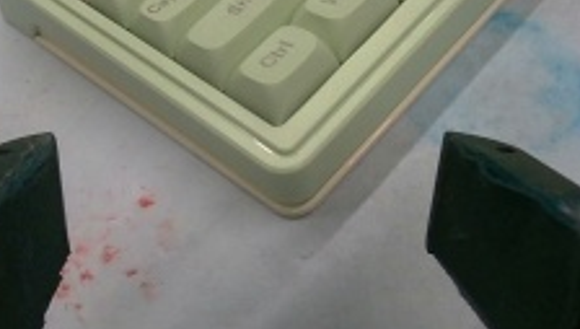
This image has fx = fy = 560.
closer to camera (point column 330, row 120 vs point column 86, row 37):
point column 330, row 120
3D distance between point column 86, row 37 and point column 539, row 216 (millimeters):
126
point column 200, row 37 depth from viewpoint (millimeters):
140
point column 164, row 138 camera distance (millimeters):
164
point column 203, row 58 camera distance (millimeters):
139
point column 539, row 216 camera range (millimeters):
85
